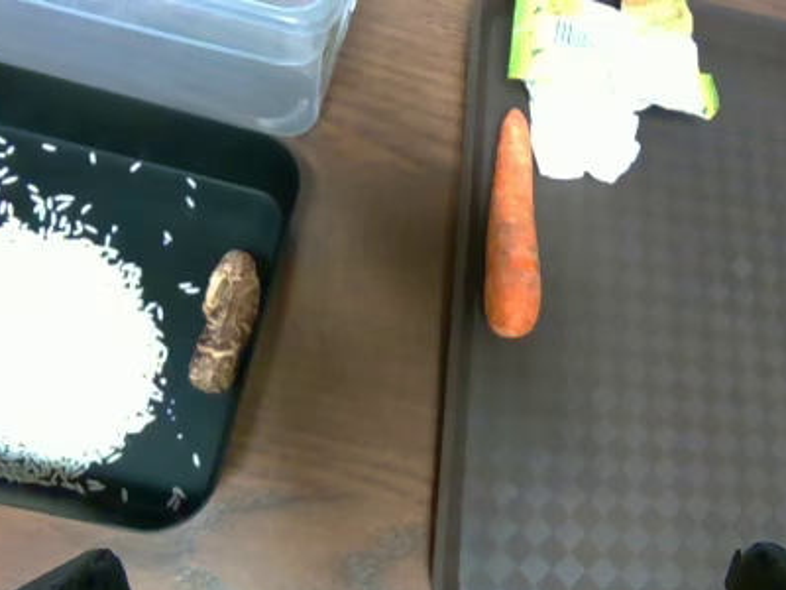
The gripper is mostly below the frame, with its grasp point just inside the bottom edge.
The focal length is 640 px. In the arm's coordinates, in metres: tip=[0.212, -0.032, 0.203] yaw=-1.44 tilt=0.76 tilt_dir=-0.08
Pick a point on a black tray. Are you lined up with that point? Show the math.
Black tray: pixel (673, 431)
Where the gripper would land, going straight down: (336, 553)
Error right in the picture ≈ 0.177 m
Error up in the picture ≈ 0.063 m
Picture right, in the arm's axes = (cos(yaw), sin(yaw)) = (cos(-1.44), sin(-1.44)) = (0.130, -0.991)
Picture up, in the arm's axes = (-sin(yaw), cos(yaw)) = (0.991, 0.130)
Move = error right × picture right + error up × picture up = 0.177 × (0.130, -0.991) + 0.063 × (0.991, 0.130) = (0.085, -0.167) m
Target = tip + move = (0.212, -0.032) + (0.085, -0.167) = (0.297, -0.199) m
Distance to move = √(0.085² + (-0.167)²) = 0.187 m
Lined up (within 0.02 m)? 0.187 ≥ 0.02, so no
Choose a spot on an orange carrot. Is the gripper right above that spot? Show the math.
Orange carrot: pixel (511, 286)
Where the gripper would land, going straight down: (336, 553)
Error right in the picture ≈ 0.078 m
Error up in the picture ≈ 0.127 m
Picture right, in the arm's axes = (cos(yaw), sin(yaw)) = (cos(-1.44), sin(-1.44)) = (0.130, -0.991)
Picture up, in the arm's axes = (-sin(yaw), cos(yaw)) = (0.991, 0.130)
Move = error right × picture right + error up × picture up = 0.078 × (0.130, -0.991) + 0.127 × (0.991, 0.130) = (0.136, -0.061) m
Target = tip + move = (0.212, -0.032) + (0.136, -0.061) = (0.348, -0.093) m
Distance to move = √(0.136² + (-0.061)²) = 0.149 m
Lined up (within 0.02 m)? 0.149 ≥ 0.02, so no
